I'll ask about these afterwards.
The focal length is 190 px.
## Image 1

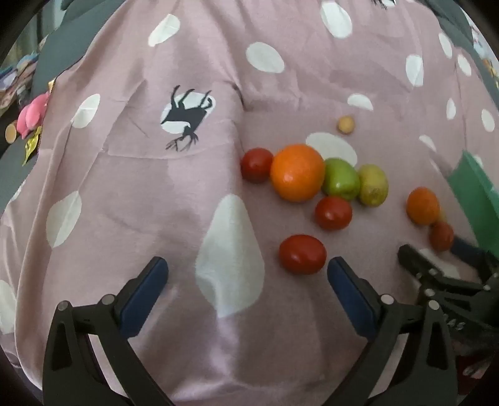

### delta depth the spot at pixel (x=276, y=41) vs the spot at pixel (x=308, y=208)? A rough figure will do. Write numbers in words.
Eight centimetres.

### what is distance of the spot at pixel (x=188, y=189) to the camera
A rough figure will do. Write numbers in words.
Fifteen centimetres.

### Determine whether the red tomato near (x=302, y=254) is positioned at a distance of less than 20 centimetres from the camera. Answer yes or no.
Yes.

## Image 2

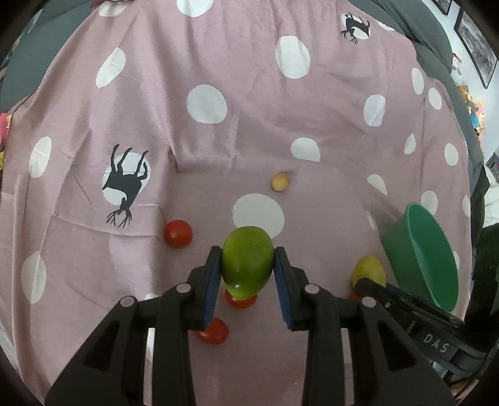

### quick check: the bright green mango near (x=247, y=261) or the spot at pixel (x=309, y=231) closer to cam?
The bright green mango near (x=247, y=261).

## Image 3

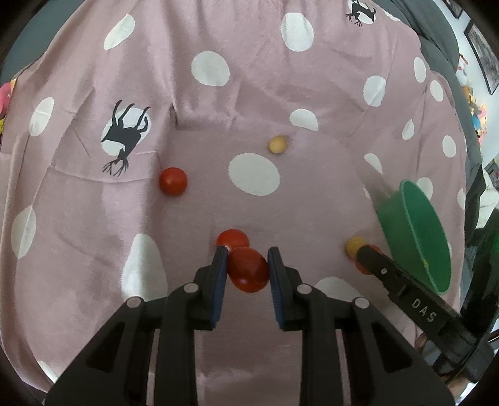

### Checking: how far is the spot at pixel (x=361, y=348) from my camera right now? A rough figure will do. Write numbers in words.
Four centimetres.

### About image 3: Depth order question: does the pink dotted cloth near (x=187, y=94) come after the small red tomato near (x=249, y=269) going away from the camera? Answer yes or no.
Yes.

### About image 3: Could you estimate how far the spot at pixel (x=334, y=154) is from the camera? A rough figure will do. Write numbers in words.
Twenty-nine centimetres.

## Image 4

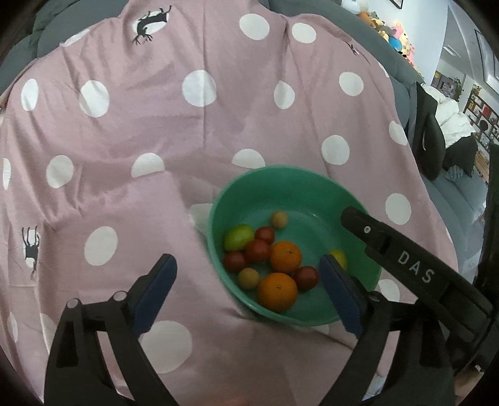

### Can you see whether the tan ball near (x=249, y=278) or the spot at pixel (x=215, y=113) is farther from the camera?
The spot at pixel (x=215, y=113).

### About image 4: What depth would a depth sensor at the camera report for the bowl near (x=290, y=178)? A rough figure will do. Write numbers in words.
Twenty-seven centimetres.

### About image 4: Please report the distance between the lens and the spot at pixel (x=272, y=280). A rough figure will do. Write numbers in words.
Nineteen centimetres.

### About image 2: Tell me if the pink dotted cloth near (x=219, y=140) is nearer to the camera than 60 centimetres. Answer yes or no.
Yes.

